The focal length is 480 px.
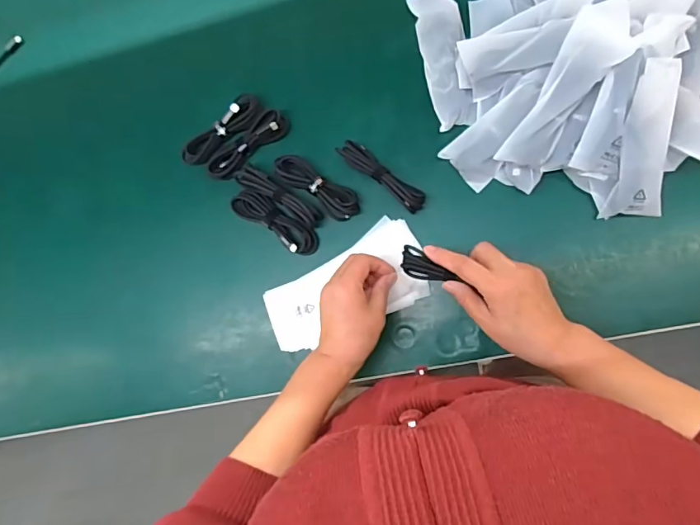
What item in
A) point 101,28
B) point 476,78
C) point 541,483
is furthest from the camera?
point 101,28

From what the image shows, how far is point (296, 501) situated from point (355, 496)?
0.03 metres

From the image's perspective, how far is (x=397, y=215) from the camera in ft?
1.79

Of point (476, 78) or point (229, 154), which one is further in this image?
point (229, 154)

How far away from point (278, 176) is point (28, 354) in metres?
0.43

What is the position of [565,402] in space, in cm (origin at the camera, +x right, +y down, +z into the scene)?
(10.1, 6.6, 22.1)

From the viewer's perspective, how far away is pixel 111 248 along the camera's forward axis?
691mm

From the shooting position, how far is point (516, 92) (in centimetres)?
48.0

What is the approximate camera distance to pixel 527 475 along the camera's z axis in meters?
0.20

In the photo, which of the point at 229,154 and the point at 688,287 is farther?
the point at 229,154

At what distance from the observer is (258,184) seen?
57.1 centimetres

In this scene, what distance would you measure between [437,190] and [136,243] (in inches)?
17.13

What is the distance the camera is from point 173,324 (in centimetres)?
72.3

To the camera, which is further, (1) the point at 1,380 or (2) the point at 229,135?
(1) the point at 1,380

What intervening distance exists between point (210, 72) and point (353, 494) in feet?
1.95

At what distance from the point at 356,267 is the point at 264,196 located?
16.3cm

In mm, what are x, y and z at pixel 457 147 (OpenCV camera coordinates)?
(116, -123, 510)

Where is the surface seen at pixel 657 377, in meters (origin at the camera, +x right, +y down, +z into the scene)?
(0.249, 0.093, 0.377)

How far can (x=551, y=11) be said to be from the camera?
0.46m

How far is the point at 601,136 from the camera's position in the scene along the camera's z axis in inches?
17.84

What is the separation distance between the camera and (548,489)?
194 mm

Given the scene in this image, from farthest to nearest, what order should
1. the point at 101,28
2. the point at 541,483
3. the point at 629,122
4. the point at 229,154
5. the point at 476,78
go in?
the point at 101,28, the point at 229,154, the point at 476,78, the point at 629,122, the point at 541,483

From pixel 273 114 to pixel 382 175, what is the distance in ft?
0.49
